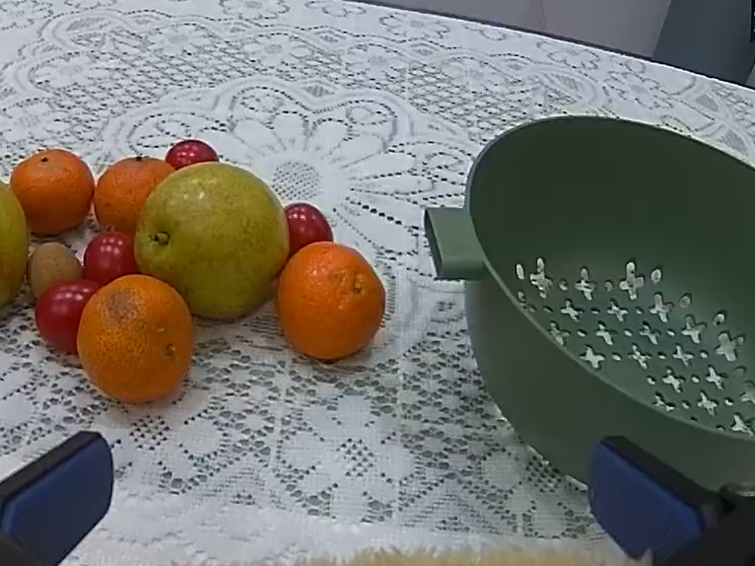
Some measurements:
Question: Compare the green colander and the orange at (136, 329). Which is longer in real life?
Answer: green colander

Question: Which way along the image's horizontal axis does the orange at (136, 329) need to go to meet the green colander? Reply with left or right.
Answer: right

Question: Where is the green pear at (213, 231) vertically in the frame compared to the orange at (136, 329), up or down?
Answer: up

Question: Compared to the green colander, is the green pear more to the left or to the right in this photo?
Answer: left

